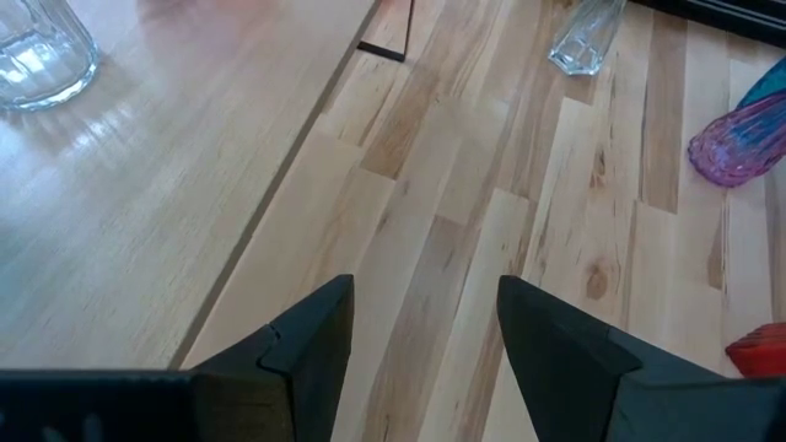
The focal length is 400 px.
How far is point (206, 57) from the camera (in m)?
0.225
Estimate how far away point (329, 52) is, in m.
0.235
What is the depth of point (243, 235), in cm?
18.5
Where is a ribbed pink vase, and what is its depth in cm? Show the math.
Pixel: (738, 147)
Edge pixels: (731, 112), (760, 174)
Span in pixels = sqrt((760 - 731)^2 + (174 - 112)^2) = 68 px
Actual span: about 6.7 cm
Distance = focal length * actual span / span in pixels = 400 * 6.7 / 68 = 39.4 cm
